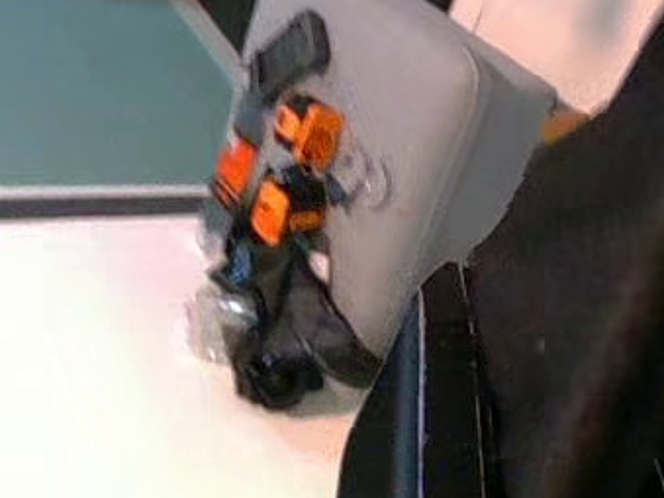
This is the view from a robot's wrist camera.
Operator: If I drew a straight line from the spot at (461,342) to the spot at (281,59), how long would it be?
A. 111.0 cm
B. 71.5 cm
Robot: A.
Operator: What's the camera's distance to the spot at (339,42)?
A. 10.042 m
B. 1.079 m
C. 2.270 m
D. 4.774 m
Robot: B.
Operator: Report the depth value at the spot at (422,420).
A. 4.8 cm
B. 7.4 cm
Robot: B.
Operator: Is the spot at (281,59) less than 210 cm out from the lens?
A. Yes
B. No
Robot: A.
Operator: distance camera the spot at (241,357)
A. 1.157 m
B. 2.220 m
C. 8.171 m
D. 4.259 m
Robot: A.
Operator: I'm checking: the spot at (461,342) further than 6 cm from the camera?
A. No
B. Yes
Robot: B.
